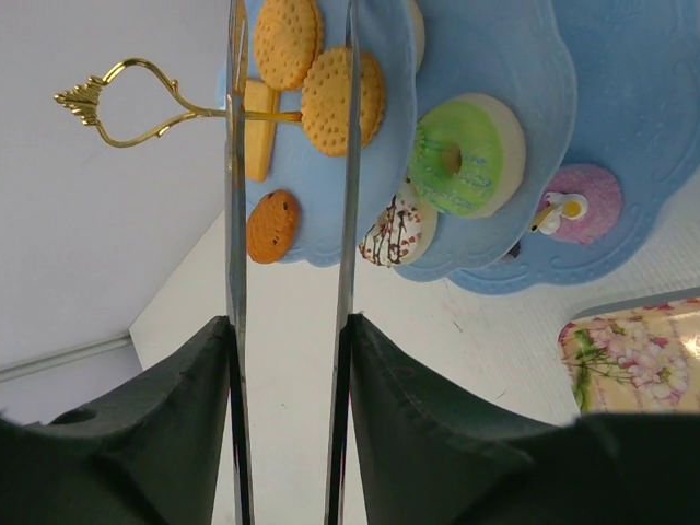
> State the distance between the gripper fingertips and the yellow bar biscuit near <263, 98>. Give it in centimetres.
The fingertips are 15.3 centimetres from the yellow bar biscuit near <263, 98>.
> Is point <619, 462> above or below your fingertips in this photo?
Point <619, 462> appears below the fingertips in the photo.
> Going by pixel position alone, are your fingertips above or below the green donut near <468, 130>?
In the image, the fingertips are below the green donut near <468, 130>.
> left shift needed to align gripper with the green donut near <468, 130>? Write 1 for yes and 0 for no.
0
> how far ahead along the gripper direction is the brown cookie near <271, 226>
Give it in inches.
It's 3.9 inches.
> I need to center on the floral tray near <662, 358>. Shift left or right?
Right, as far as I can tell.
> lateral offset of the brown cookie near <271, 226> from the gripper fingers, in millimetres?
Best guess: 11 millimetres left.
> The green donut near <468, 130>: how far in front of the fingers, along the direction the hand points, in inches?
5.0 inches forward.
